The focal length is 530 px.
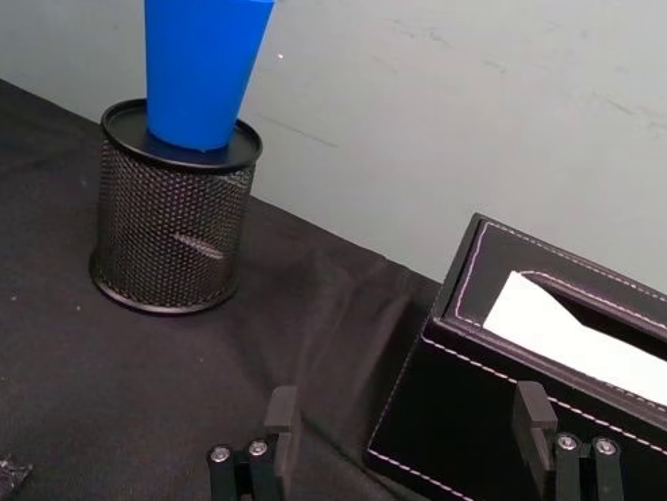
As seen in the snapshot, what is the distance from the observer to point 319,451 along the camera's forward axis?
10.35 inches

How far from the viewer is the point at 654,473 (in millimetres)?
205

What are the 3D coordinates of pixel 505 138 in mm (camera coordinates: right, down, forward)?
(216, -140, 650)

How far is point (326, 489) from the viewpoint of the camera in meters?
0.247

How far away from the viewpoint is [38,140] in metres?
0.436

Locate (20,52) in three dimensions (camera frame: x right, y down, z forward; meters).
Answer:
(-0.505, -0.322, 0.877)

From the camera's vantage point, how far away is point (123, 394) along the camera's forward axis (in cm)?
26.2

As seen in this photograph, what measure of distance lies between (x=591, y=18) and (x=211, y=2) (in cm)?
49.5

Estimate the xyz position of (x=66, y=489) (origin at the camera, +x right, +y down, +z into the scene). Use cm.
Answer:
(-10.4, 9.3, 21.9)

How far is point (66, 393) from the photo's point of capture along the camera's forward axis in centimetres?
25.5

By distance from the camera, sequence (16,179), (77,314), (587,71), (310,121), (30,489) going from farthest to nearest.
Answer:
(310,121)
(587,71)
(16,179)
(77,314)
(30,489)

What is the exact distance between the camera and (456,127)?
2.187 ft

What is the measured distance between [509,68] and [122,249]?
50.4 cm

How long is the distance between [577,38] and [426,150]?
0.728ft

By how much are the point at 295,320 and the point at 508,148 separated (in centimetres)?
43.4

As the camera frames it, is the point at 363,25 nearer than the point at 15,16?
Yes

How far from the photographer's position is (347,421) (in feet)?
0.927

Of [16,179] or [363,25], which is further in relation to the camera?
[363,25]

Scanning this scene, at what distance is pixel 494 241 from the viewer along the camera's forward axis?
0.299m

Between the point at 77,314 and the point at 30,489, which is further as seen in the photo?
the point at 77,314

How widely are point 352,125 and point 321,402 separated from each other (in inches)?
19.60

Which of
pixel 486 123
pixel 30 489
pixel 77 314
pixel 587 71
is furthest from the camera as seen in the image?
pixel 486 123

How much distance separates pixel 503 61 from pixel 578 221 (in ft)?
0.734
